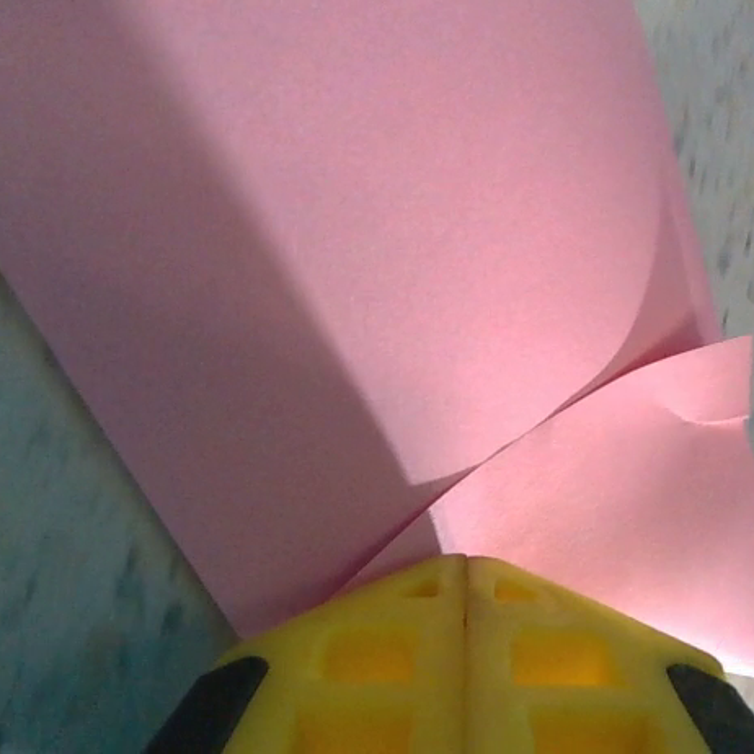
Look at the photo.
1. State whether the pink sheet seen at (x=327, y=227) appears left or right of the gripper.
Left.
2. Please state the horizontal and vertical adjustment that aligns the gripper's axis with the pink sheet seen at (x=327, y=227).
1.8 cm to the left, 5.1 cm up.
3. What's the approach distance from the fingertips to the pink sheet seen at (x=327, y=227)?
1.4 cm.
